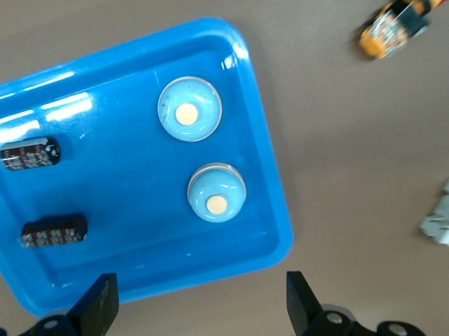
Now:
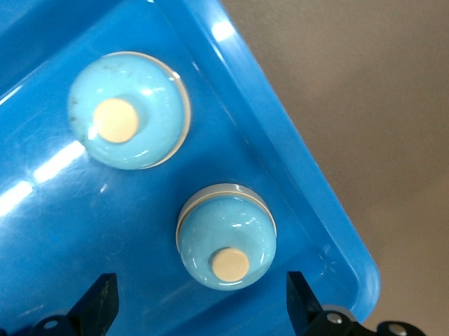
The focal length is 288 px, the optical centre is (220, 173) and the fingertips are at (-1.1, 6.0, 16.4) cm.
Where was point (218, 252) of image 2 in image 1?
[212, 196]
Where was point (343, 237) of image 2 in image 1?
[281, 216]
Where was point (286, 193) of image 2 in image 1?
[256, 179]
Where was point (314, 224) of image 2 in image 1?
[266, 201]
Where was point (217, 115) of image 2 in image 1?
[234, 125]
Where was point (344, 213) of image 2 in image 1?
[285, 203]
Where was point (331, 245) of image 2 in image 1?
[272, 218]
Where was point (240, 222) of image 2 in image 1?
[227, 185]
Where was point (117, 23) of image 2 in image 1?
[197, 61]
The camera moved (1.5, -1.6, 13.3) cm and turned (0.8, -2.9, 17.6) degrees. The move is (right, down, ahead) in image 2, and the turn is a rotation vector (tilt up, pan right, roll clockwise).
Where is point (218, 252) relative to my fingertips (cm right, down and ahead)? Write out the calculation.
Match in image 1: (212, 196)
Lens distortion: small
Corrected for the turn = (212, 196) rotated by (-0.8, 2.9, -17.6) degrees = (234, 199)
Shift in y = 199 - 252 = -53 px
Pixels from centre = 199 - 173 = 26 px
Depth = (focal length · move down - pixels from centre · move ahead) / shift = (288 · (-1.6) - 26 · 13.3) / (-53) = (-460.8 - 345.8) / (-53) = -806.6 / (-53) = 15.2 cm
Right of the camera = (x - centre x) · depth / focal length = (218 - 220) · 15.2 / 288 = -0.1 cm
Down from the camera = (y - centre y) · depth / focal length = (252 - 173) · 15.2 / 288 = 4.2 cm
Offset = (right, down, depth) - fingertips = (-0.1, 4.2, 15.2) - (-1.1, 6.0, 16.4) = (1.0, -1.8, -1.2) cm
Between the fingers? no
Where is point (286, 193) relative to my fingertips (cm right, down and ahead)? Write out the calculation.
Match in image 1: (256, 179)
Lens distortion: small
Corrected for the turn = (256, 179) rotated by (-0.8, 2.9, -17.6) degrees = (271, 170)
Shift in y = 170 - 193 = -23 px
Pixels from centre = 170 - 173 = -3 px
Depth = (focal length · move down - pixels from centre · move ahead) / shift = (288 · (-1.6) - (-3) · 13.3) / (-23) = (-460.8 - (-39.9)) / (-23) = -420.9 / (-23) = 18.3 cm
Right of the camera = (x - centre x) · depth / focal length = (286 - 220) · 18.3 / 288 = 4.2 cm
Down from the camera = (y - centre y) · depth / focal length = (193 - 173) · 18.3 / 288 = 1.3 cm
Offset = (right, down, depth) - fingertips = (4.2, 1.3, 18.3) - (-1.1, 6.0, 16.4) = (5.3, -4.7, 1.9) cm
Between the fingers? no
